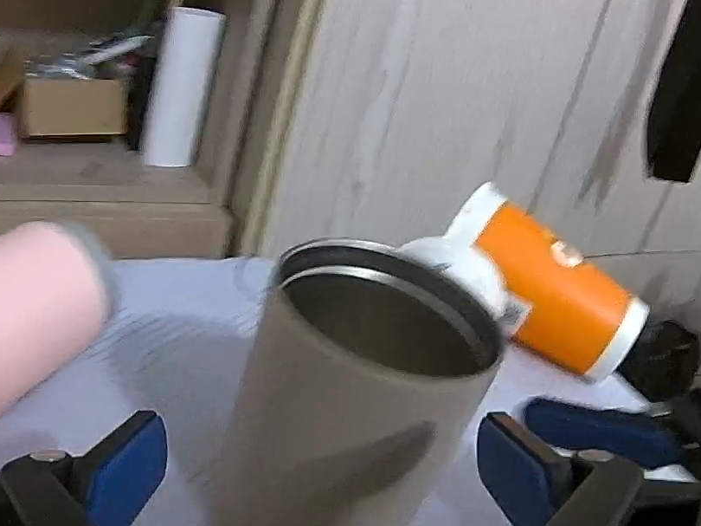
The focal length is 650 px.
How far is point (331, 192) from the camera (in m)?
0.677
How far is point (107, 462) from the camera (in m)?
0.109
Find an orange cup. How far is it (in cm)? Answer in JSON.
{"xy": [574, 313], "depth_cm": 37.4}
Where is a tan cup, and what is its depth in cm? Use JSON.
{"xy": [372, 367], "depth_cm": 16.5}
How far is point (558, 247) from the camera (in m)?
0.389
